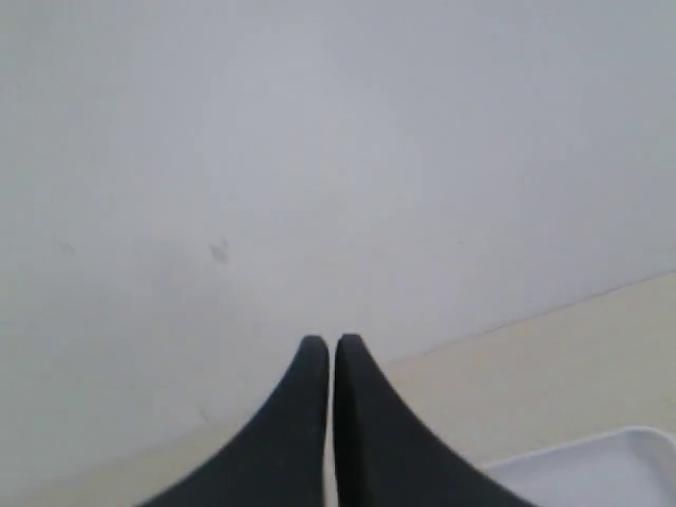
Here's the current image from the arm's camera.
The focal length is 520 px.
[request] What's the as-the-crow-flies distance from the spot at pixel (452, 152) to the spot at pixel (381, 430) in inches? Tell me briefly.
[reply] Around 22.5 inches.
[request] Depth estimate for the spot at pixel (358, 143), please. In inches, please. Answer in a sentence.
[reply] The camera is 24.8 inches from the spot at pixel (358, 143).
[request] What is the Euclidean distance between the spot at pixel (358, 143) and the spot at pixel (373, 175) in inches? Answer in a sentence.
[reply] The distance is about 1.7 inches.
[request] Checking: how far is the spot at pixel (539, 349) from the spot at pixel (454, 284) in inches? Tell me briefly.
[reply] Straight line: 4.9 inches.
